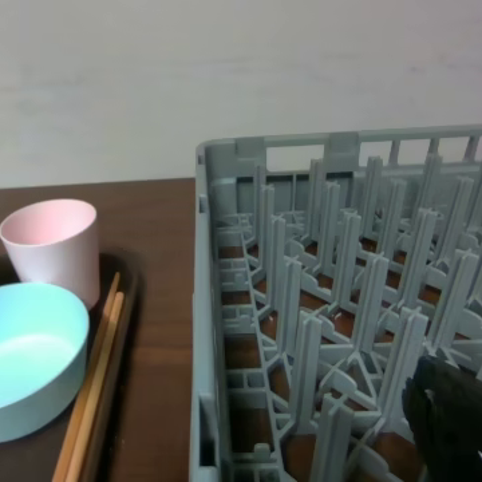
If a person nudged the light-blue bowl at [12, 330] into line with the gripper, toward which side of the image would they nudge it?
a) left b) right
b)
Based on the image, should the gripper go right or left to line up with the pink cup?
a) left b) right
a)
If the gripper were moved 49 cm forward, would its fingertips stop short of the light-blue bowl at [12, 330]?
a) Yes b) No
b)
